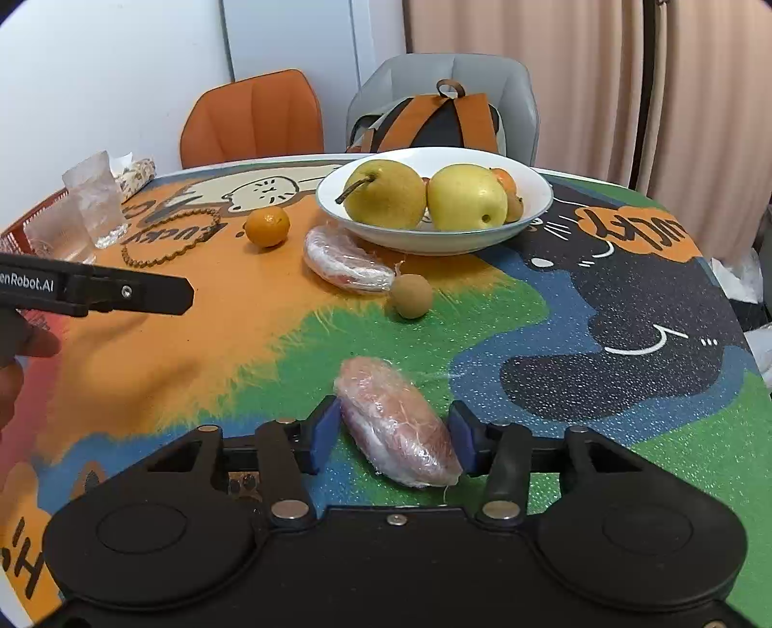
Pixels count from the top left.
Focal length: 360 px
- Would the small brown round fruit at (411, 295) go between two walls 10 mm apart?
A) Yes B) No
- B
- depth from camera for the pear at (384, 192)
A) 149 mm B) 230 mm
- B
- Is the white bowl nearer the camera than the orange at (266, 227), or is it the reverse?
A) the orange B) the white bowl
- B
